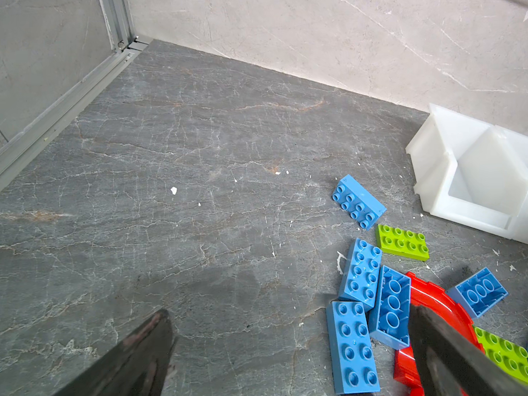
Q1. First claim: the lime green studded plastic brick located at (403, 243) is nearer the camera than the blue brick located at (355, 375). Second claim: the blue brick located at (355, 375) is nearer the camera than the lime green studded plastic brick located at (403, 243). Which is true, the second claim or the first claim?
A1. the second claim

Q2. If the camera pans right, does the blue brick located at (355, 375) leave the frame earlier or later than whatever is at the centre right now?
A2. later

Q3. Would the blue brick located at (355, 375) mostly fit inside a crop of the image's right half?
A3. yes

